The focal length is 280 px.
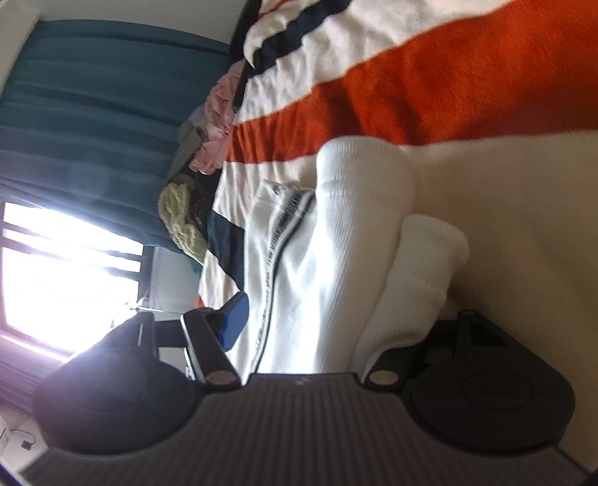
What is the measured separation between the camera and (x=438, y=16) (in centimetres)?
12.9

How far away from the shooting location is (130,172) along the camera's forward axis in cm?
141.3

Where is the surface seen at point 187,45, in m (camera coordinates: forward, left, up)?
(1.462, 0.787, 1.258)

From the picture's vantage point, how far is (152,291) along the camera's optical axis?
1.57 meters

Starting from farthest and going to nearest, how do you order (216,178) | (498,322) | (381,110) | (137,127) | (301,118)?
(137,127) > (216,178) > (301,118) > (381,110) > (498,322)

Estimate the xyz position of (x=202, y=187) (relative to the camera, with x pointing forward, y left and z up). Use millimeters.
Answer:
(1236, 472, 199)

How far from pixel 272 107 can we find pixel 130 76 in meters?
1.61

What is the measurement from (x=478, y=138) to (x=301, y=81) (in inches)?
11.39

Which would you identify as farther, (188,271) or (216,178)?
(188,271)

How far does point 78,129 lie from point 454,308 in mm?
1967

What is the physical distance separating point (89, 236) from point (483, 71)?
6.809ft

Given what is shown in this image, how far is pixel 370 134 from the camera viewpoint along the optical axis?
0.19m

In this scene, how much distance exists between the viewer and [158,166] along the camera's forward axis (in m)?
1.49

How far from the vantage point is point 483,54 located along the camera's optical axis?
102 mm

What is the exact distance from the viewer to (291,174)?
314 mm

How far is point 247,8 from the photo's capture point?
113.4 centimetres

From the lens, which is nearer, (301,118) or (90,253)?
(301,118)

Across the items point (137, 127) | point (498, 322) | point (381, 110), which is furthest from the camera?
point (137, 127)

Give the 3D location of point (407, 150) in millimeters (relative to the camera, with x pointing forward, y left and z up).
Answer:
(156, -63, 48)

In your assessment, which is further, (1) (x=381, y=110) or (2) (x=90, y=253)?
(2) (x=90, y=253)

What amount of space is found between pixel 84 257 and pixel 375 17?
2078 mm

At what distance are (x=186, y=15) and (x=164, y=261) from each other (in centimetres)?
159.5

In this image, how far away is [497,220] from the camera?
98 millimetres
